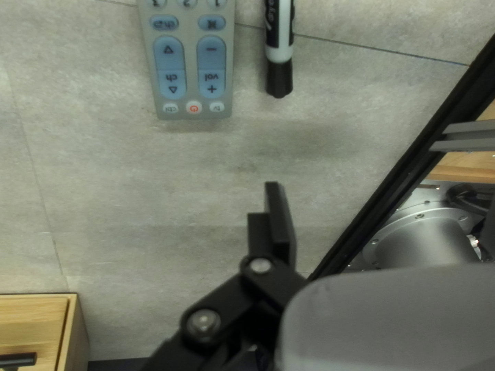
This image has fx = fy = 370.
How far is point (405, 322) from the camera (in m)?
0.071
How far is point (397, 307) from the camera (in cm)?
7.4
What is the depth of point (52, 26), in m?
0.200
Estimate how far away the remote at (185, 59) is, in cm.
19.8
